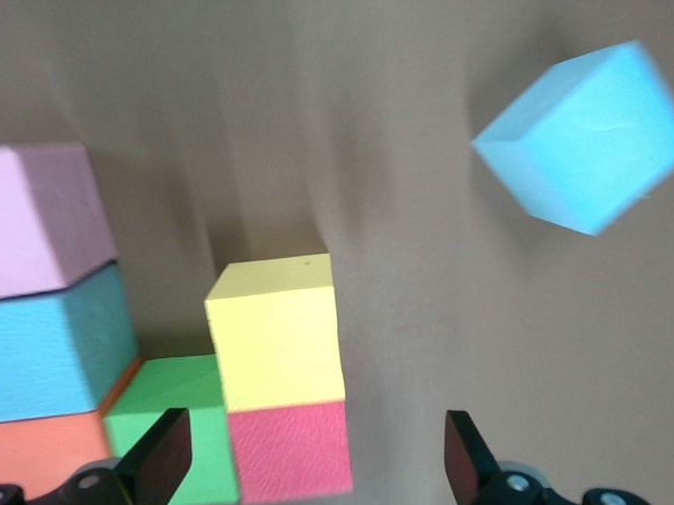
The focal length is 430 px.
Q1. Ignoring left-right and up-down, how far ahead of the fingers along the gripper's axis is the pink cube at pixel (36, 217)? Use a full sentence.
A1. The approach depth from the fingertips to the pink cube at pixel (36, 217) is about 2.7 cm.

Q2. In camera terms, does the TCP go up or down to point at the blue cube at pixel (52, 346)? Use a full sentence.
A2. Per the wrist feed, pointing the jaws at the blue cube at pixel (52, 346) needs a move up.

Q3. The pink cube at pixel (36, 217) — left of the gripper or not?
A3. yes

Q4. How far does the TCP still need to travel forward to reach the level of the red cube at pixel (288, 451)? Use a full sentence.
A4. Along where the gripper points, the separation between its tips and the red cube at pixel (288, 451) is 5.0 cm.

Q5. How far is it, along the gripper's heading, from the fingertips to the blue cube at pixel (52, 346)? Use a full sentence.
A5. Projected onto the approach axis, the distance from the fingertips to the blue cube at pixel (52, 346) comes to 3.6 cm.

Q6. How far must I translate sideways so my jaws align with the blue cube at pixel (52, 346)? Use a full sentence.
A6. The off-center distance of the blue cube at pixel (52, 346) from the gripper centerline is 12.5 cm left.

